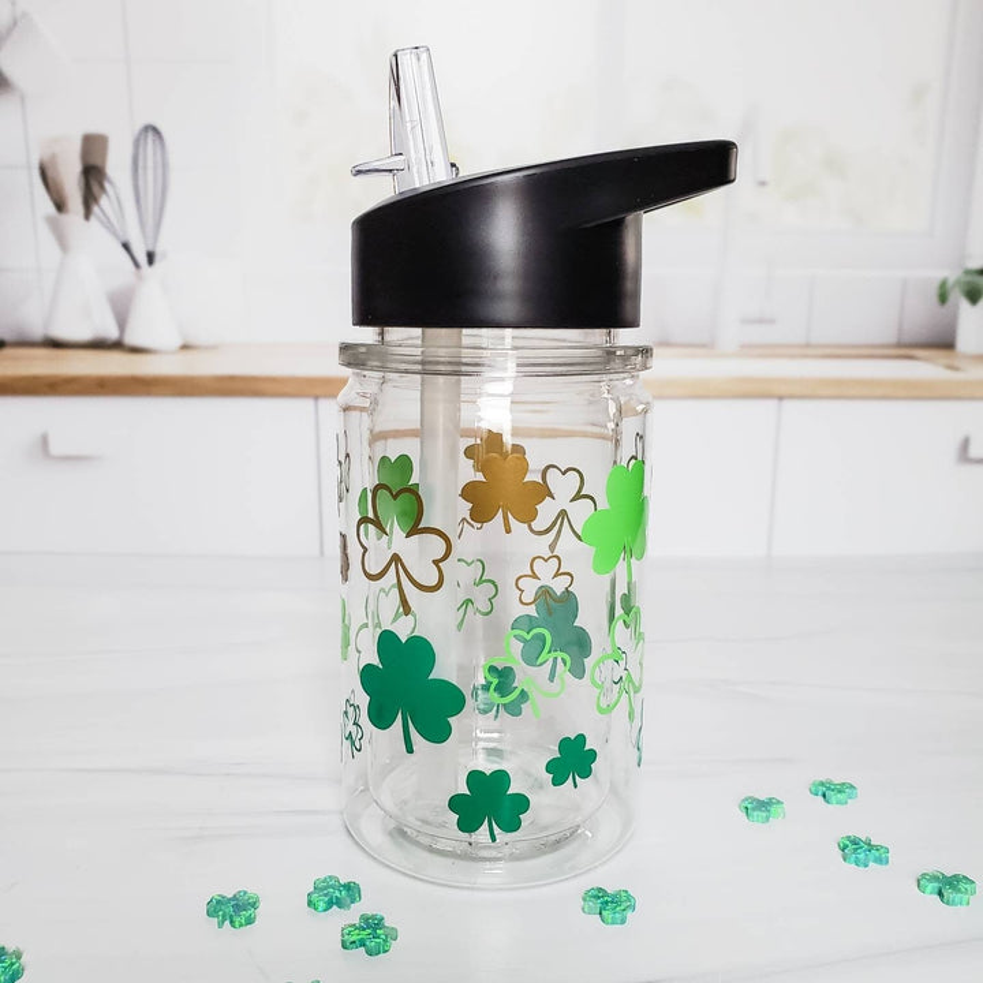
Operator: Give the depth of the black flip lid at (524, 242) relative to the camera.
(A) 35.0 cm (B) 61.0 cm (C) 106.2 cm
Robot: A
